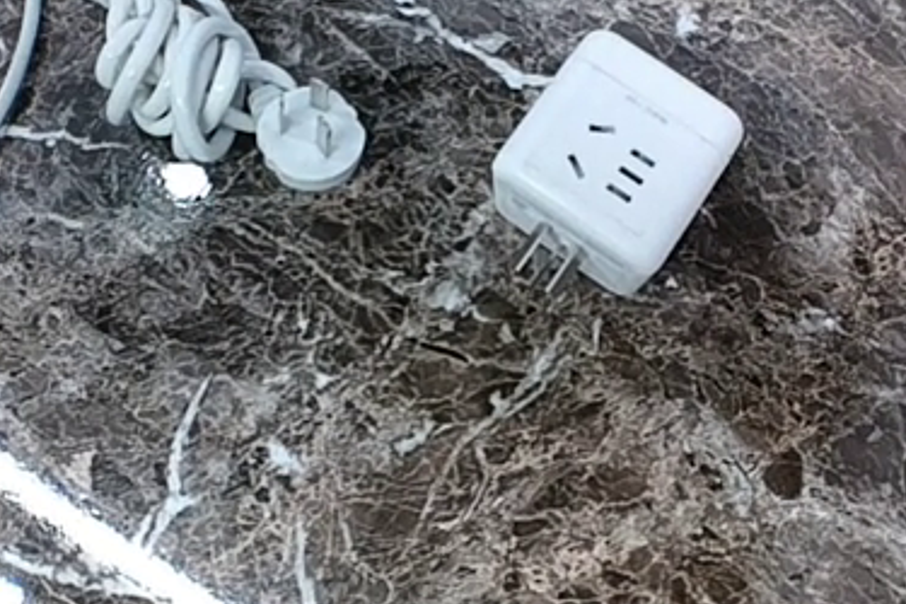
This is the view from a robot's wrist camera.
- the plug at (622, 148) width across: 0.055 m
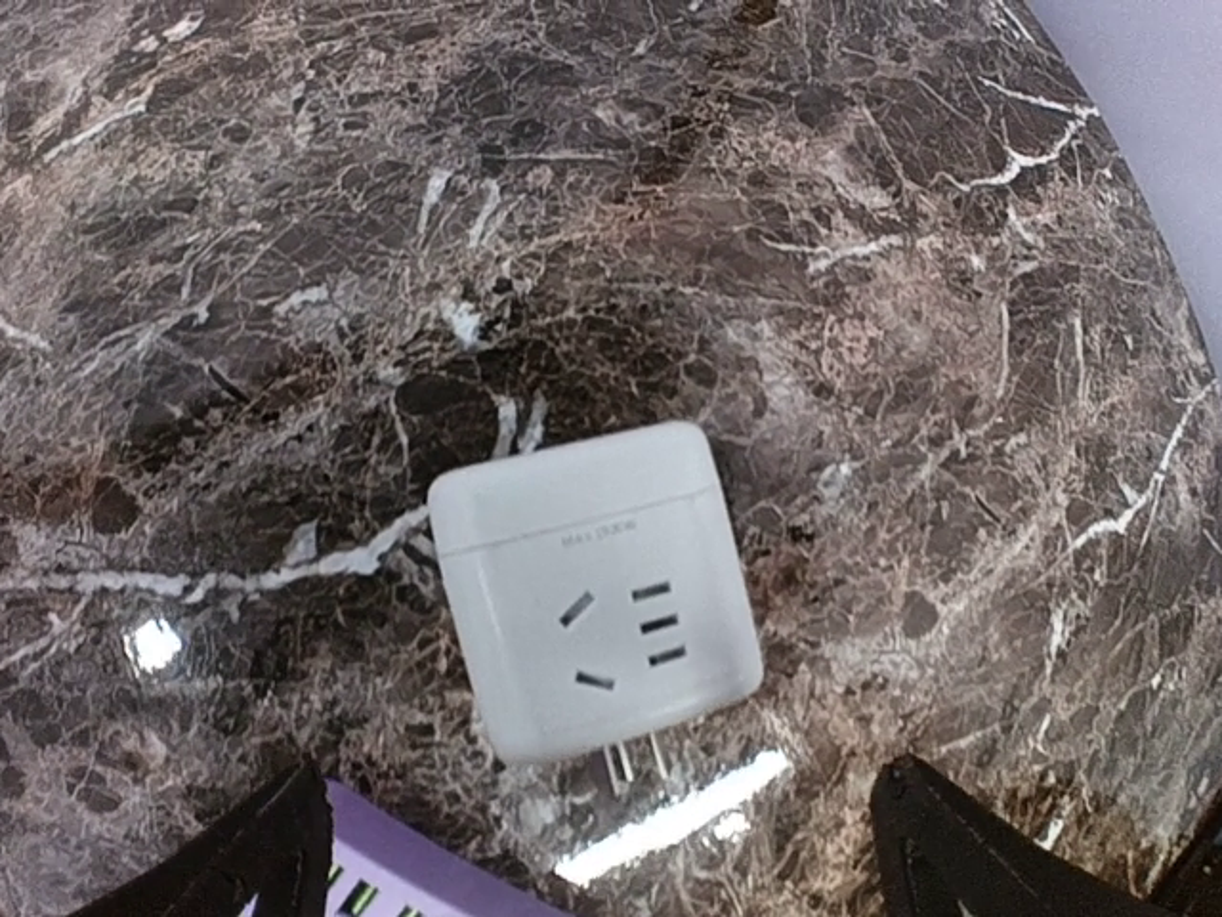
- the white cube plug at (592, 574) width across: 0.055 m
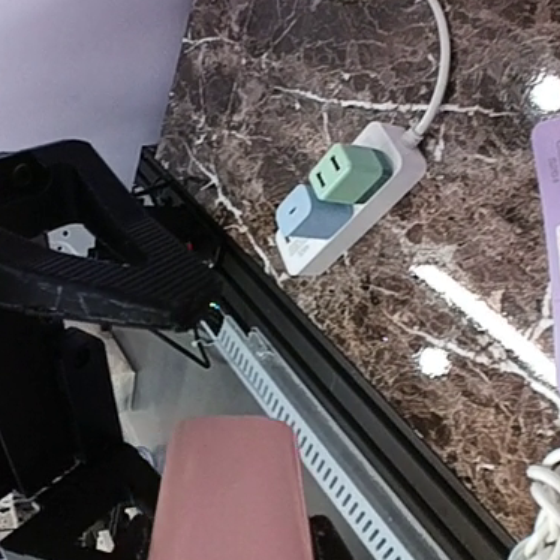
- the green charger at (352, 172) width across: 0.056 m
